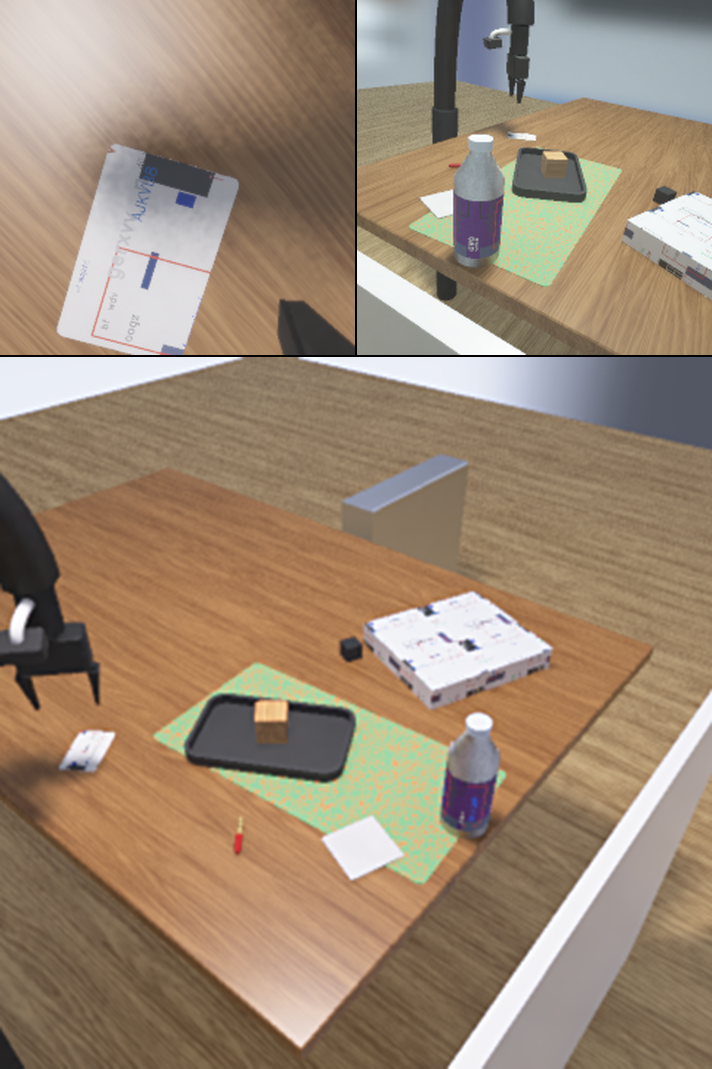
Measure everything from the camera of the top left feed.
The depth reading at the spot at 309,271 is 26.5 cm.
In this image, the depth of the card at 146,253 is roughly 26.1 cm.
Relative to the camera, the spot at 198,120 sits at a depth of 24.8 cm.
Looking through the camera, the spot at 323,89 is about 24.5 cm away.
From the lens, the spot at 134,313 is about 26.8 cm away.
